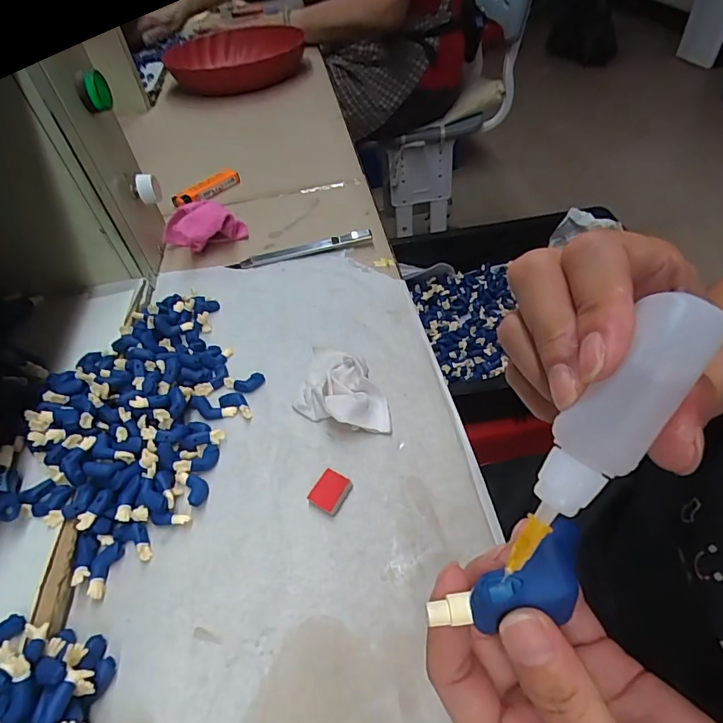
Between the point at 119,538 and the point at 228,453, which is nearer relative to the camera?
the point at 119,538

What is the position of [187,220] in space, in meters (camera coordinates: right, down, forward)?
(-0.159, -0.129, 0.430)

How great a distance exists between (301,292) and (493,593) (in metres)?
0.30

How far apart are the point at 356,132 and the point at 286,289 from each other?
2.695 feet

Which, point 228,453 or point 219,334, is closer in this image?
point 228,453

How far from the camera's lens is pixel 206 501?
278 mm

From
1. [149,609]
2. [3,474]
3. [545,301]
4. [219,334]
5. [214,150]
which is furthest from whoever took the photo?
[214,150]

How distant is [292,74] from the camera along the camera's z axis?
0.78 metres

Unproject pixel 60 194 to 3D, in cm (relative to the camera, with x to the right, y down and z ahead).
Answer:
(-22.6, -12.5, 35.1)

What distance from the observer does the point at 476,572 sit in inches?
6.14

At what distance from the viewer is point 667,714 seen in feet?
0.52

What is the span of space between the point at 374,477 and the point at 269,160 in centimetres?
71.2

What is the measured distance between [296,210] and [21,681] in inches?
16.60

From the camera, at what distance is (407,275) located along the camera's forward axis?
704 mm

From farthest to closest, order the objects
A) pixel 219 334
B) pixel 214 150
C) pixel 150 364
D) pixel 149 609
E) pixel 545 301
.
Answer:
pixel 214 150
pixel 219 334
pixel 150 364
pixel 149 609
pixel 545 301

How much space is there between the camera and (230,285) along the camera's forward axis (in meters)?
0.42

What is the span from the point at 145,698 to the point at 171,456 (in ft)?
0.40

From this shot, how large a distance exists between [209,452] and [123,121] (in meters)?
0.69

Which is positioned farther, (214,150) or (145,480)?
(214,150)

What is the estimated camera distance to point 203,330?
1.245ft

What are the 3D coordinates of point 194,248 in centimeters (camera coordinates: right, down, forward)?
(-15.8, -10.7, 44.3)

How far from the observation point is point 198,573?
0.25m

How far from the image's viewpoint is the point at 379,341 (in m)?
0.35
